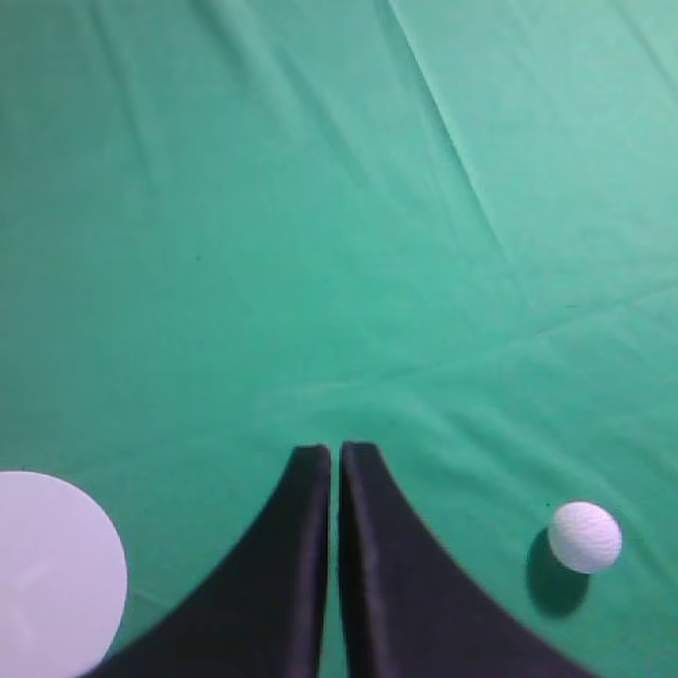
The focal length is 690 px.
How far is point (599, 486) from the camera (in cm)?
44.1
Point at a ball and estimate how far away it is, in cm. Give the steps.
Position in the image: (584, 533)
Edge pixels: (570, 568), (600, 508)
Size in pixels = √((600 − 570)² + (568 − 508)²) = 67 px
Real size ≈ 3.9 cm
Depth = focal length × real size / size in pixels = 690 × 3.9 / 67 = 40.2 cm
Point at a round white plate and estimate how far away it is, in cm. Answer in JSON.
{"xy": [3, 575], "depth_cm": 35.0}
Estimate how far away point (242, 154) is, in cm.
47.6
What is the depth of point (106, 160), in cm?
45.2
